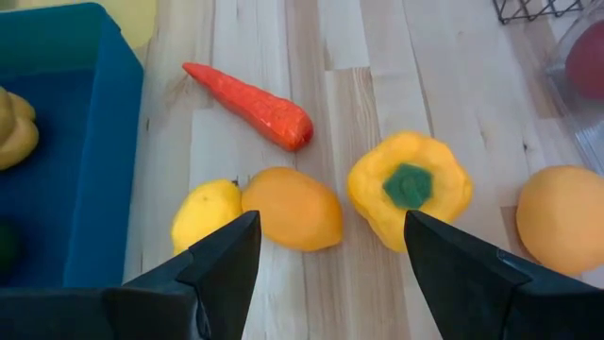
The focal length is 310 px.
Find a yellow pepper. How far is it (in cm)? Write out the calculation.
Location: (411, 185)
Edges: (366, 219), (452, 154)
Size in the image = √((452 - 366)² + (219 - 154)²) = 108 px
Real size ≈ 6.7 cm
Depth = focal length × real size / size in the image = 310 × 6.7 / 108 = 19.2 cm
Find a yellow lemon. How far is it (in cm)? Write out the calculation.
Location: (206, 214)
Edges: (171, 230), (239, 188)
Size in the image = √((239 - 171)² + (230 - 188)²) = 80 px
Real size ≈ 5.8 cm
Depth = focal length × real size / size in the image = 310 × 5.8 / 80 = 22.5 cm
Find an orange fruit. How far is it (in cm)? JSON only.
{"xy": [293, 208], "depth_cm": 20.9}
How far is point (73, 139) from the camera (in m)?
0.296
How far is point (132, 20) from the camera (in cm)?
33.4
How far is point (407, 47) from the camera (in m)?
0.298
